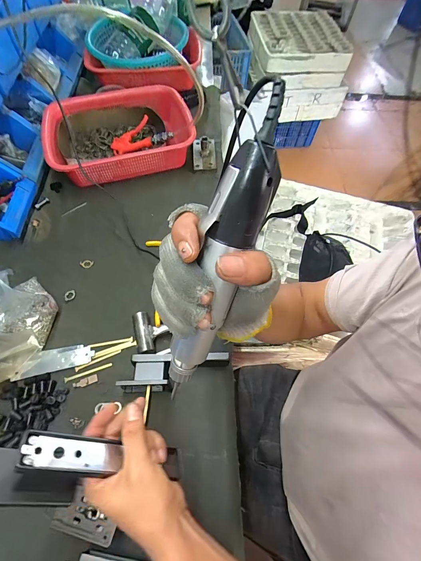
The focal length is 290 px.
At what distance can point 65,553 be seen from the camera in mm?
384

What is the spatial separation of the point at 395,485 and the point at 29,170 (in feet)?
2.86

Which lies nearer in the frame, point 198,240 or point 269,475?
point 198,240

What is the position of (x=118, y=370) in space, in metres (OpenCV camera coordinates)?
(-0.162, 0.159, 0.505)

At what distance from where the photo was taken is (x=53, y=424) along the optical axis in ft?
1.52

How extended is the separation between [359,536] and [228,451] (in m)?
0.19

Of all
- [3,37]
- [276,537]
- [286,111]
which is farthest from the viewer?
[286,111]

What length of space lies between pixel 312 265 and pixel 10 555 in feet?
2.45

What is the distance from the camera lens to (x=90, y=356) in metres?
0.52

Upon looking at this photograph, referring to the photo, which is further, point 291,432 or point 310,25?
point 310,25

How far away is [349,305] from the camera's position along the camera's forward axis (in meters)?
0.36

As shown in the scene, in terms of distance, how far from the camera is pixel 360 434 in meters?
0.32

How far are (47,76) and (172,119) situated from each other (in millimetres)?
381

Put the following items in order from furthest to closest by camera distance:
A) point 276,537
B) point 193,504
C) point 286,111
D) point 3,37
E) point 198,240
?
point 286,111
point 3,37
point 276,537
point 193,504
point 198,240

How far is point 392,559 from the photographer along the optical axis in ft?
0.87

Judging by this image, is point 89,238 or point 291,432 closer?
point 291,432

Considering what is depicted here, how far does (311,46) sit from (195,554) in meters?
2.30

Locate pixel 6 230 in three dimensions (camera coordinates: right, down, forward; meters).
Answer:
(-0.431, -0.105, 0.602)

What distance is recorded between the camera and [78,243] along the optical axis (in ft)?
2.11

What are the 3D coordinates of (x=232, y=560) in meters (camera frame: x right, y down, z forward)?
(0.023, 0.292, 0.298)

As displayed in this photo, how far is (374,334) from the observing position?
32.6 centimetres

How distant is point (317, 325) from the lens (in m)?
0.43

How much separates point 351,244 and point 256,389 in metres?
0.51
